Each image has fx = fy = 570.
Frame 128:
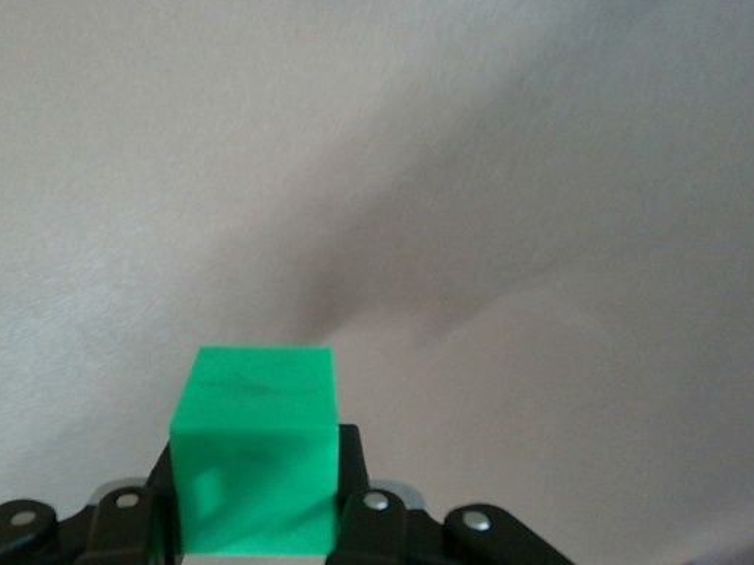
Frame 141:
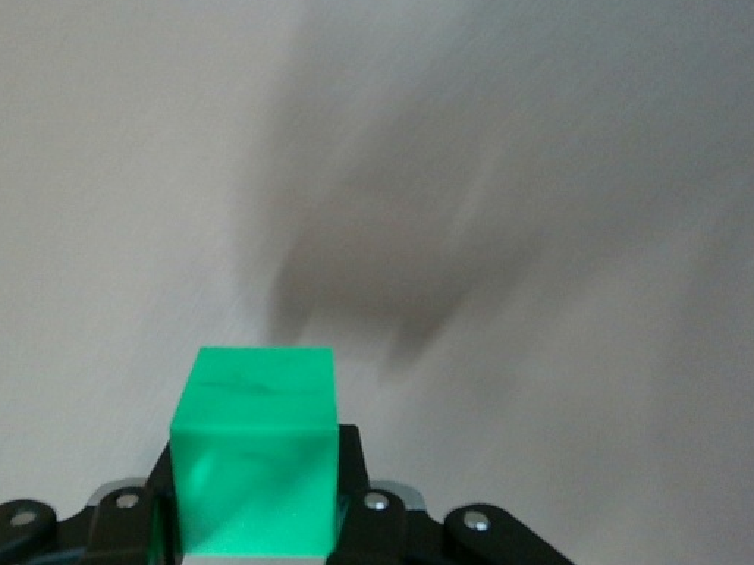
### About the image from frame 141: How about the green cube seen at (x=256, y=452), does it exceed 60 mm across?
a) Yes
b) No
b

